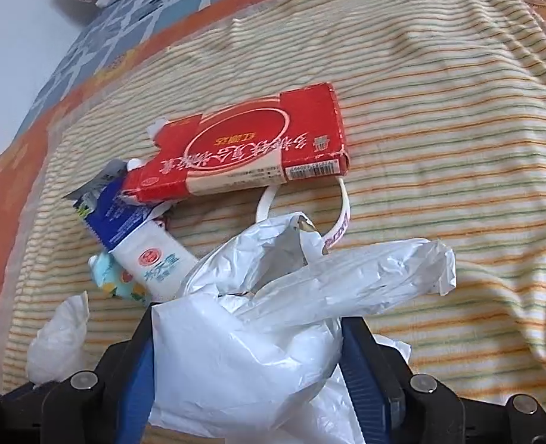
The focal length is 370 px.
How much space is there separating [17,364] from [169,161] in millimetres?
277

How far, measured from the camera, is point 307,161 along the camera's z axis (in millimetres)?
208

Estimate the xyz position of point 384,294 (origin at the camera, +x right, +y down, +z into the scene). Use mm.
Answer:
(31, 20, 98)

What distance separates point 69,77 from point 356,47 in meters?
0.854

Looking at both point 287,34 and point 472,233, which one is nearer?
point 472,233

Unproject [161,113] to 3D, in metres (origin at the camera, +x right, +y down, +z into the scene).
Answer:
(-0.116, -0.114, 0.362)

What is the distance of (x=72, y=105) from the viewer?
0.589 metres

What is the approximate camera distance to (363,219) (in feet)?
0.685

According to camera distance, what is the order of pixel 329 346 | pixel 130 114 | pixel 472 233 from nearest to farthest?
pixel 329 346 → pixel 472 233 → pixel 130 114

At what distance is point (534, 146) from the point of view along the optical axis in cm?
17.7

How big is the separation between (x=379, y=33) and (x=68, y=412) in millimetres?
324

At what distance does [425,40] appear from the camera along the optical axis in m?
0.247

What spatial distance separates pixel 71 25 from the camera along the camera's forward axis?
1.136 metres

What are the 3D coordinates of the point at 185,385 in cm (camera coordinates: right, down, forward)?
(-2.4, 4.5, 9.2)

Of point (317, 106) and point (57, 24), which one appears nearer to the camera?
point (317, 106)

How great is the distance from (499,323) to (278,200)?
155 mm

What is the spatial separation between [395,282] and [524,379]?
0.107 m

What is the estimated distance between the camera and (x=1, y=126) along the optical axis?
2.814 ft

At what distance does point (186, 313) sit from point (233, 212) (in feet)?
0.528

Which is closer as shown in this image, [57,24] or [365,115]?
[365,115]

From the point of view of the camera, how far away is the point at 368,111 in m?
0.243

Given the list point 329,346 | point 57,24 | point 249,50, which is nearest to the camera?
point 329,346

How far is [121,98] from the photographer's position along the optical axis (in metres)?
0.427
